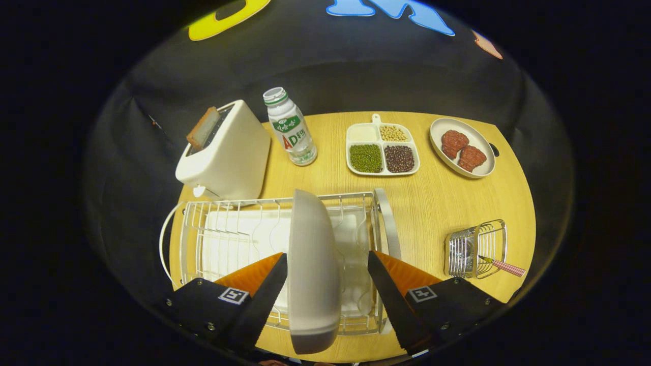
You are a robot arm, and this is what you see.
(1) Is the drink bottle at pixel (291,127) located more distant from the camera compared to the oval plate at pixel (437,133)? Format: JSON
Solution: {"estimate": false}
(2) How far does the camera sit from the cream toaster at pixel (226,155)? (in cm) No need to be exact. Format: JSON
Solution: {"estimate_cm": 23}
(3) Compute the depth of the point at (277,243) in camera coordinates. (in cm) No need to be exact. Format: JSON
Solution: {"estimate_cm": 28}
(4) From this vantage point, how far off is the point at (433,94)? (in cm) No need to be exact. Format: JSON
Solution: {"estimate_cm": 33}
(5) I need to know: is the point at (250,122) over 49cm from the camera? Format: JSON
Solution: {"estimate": false}
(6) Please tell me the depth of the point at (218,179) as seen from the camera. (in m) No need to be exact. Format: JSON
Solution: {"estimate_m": 0.23}
